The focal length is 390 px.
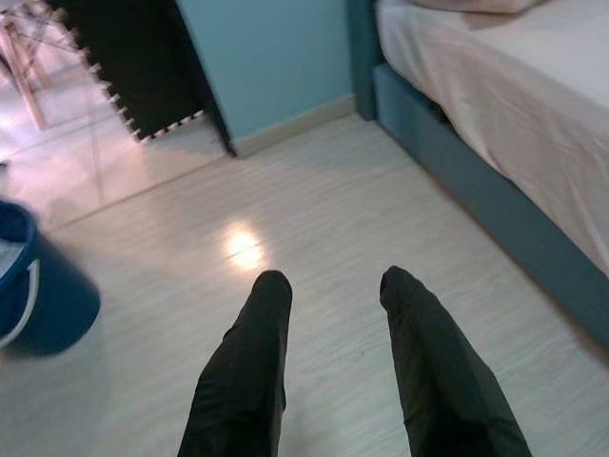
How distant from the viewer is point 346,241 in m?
0.964

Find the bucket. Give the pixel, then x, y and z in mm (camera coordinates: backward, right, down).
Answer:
(38, 296), at (-820, -571, 150)

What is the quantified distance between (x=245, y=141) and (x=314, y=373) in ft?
2.418

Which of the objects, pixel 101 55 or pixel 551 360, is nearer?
pixel 551 360

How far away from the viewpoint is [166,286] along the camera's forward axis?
1.000 meters

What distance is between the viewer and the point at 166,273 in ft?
3.358

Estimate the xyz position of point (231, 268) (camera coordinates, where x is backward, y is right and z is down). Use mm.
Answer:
(-989, -191, 109)

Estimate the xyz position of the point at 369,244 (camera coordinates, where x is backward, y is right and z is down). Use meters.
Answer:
(-0.943, 0.153, 0.044)

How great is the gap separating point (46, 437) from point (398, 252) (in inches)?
34.66

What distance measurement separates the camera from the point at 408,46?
2.786 feet

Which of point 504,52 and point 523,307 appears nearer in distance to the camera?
point 504,52

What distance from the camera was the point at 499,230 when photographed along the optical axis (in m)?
0.865

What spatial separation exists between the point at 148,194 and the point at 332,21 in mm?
755

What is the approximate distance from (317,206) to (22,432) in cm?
85.8

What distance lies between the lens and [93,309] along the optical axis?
0.979 meters

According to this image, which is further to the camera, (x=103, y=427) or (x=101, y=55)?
(x=101, y=55)

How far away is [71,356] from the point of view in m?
0.937

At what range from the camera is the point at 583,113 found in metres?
0.548
